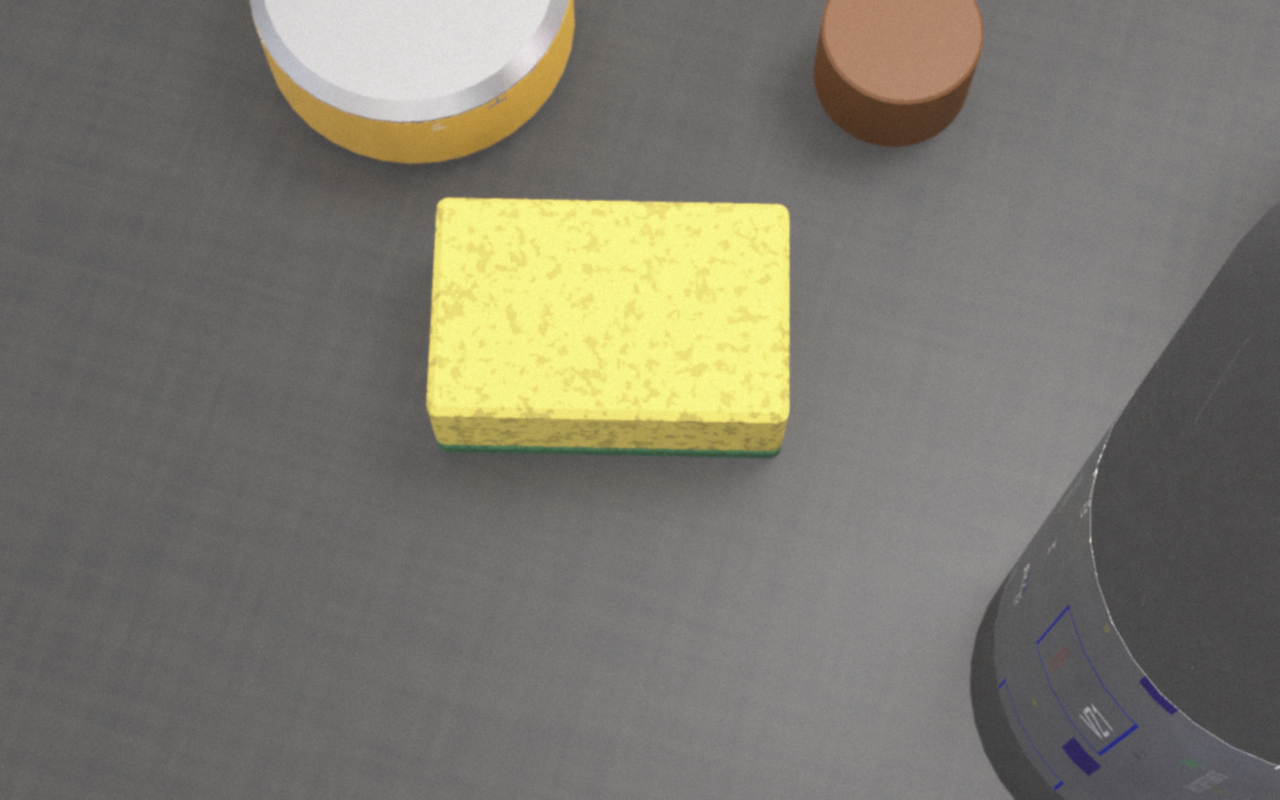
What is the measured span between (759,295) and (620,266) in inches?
1.40

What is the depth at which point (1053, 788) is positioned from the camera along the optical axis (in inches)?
20.02

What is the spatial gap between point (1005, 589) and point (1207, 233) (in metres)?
0.134

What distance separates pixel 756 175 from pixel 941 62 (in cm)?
5.8

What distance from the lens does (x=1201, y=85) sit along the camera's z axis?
0.606m

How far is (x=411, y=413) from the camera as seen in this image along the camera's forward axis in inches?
22.72

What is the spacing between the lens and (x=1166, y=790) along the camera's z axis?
1.468 ft

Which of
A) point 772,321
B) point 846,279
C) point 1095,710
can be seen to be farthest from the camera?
point 846,279

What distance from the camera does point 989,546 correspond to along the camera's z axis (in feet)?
1.859

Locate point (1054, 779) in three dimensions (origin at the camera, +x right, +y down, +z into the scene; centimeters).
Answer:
(9.4, 8.6, 50.1)

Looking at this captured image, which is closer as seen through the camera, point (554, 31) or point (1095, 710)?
point (1095, 710)

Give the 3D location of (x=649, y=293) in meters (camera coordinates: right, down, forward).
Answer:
(0.002, -0.027, 0.551)

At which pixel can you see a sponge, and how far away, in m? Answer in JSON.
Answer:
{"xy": [610, 328], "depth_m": 0.548}

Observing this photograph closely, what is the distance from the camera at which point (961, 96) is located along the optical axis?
58.8 centimetres

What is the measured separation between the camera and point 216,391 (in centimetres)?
57.9

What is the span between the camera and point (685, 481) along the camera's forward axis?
57.2 cm

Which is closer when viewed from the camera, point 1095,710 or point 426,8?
point 1095,710

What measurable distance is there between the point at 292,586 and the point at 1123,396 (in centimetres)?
22.1
